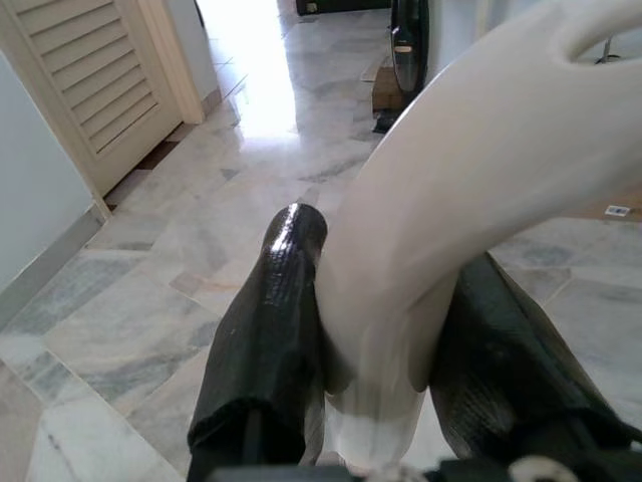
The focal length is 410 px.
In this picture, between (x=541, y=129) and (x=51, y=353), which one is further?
(x=51, y=353)

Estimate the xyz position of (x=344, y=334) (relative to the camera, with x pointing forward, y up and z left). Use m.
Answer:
(0.061, -0.015, -0.003)

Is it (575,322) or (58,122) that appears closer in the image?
(575,322)

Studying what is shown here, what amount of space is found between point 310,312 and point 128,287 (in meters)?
1.21

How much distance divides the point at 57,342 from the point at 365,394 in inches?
47.04

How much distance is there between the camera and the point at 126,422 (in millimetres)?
850

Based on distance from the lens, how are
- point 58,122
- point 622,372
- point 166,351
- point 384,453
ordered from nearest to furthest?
point 384,453, point 622,372, point 166,351, point 58,122

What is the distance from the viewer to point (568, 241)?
103.9 cm

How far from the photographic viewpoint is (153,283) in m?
1.13

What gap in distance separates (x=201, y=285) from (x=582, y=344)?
3.000 feet

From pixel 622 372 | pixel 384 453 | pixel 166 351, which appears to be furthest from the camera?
pixel 166 351

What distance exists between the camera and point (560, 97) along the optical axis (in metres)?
0.06

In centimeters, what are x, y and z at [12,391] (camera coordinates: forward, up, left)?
(93.9, -36.1, 71.8)

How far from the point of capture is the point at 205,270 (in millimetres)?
1141

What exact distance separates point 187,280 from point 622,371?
40.60 inches

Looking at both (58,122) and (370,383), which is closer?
(370,383)

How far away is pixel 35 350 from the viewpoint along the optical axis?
3.325 feet

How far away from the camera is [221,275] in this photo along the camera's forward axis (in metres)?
1.12

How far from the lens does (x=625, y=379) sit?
31.26 inches

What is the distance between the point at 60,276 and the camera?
47.48 inches

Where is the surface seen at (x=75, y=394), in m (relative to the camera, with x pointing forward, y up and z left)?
(0.911, -0.358, 0.556)

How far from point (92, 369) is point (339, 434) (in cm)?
106.2
